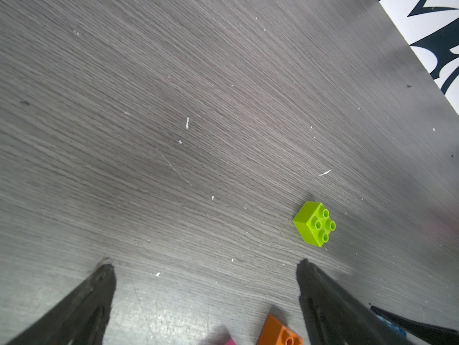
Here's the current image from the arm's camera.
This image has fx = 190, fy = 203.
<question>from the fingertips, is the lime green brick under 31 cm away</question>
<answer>yes</answer>
